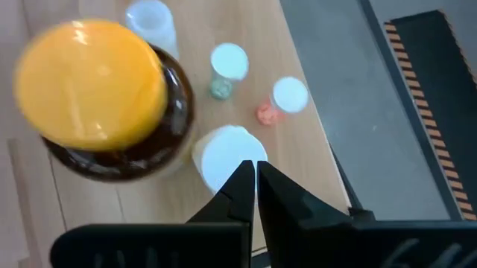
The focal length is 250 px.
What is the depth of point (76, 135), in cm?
7.9
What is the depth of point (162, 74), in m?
0.09
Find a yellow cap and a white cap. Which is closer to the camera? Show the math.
Yellow cap: pixel (92, 92), depth ≈ 8.1 cm
White cap: pixel (291, 91), depth ≈ 17.6 cm
Depths: 8.1 < 17.6
Closer: yellow cap
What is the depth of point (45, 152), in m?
0.33
